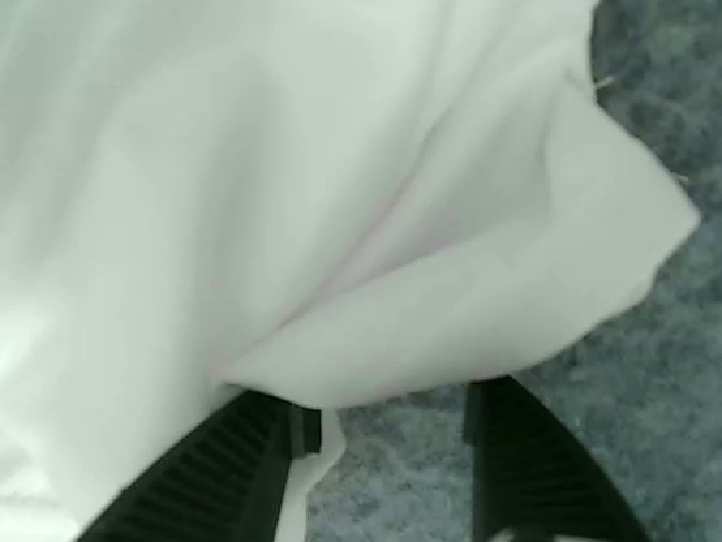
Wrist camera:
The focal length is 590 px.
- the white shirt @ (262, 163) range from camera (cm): 14.1
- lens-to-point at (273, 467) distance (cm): 13.1
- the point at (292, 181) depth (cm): 14.3
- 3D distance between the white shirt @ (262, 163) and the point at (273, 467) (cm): 7.0
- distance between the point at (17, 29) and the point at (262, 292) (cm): 8.0
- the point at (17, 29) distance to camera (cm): 10.4
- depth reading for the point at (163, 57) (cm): 12.9
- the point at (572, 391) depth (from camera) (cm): 15.0
